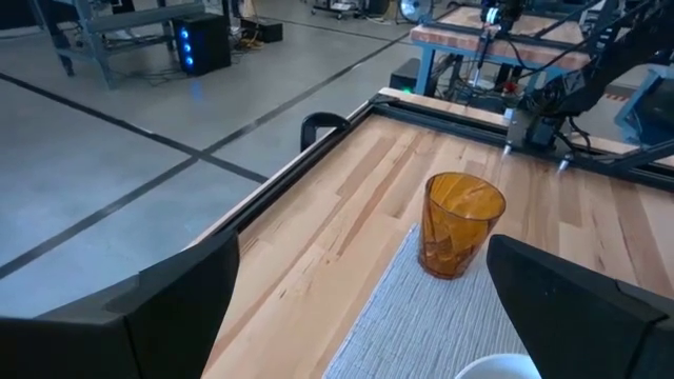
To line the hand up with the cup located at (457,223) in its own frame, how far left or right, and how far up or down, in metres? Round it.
Right 0.12 metres, down 0.11 metres.
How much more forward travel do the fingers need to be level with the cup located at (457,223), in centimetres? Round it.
Around 25 centimetres.
